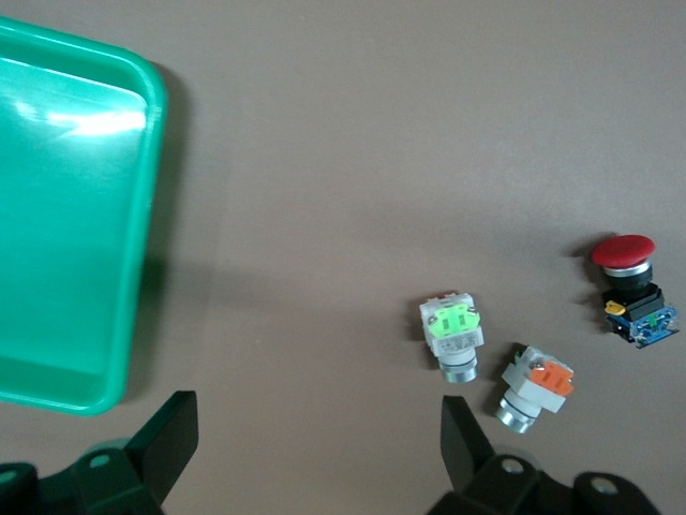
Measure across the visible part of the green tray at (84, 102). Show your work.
Real size ≈ 24.9 cm
Edges: (83, 39), (83, 414)
Apparent size = 414 - 39 = 375 px
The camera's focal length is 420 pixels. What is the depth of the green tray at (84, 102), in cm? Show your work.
Depth = focal length * real size / apparent size = 420 * 24.9 / 375 = 27.9 cm
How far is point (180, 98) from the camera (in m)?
0.28
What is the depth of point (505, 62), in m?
0.28
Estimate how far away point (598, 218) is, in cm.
31.0
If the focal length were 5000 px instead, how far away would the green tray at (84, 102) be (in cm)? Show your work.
Depth = focal length * real size / apparent size = 5000 * 24.9 / 375 = 332.0 cm
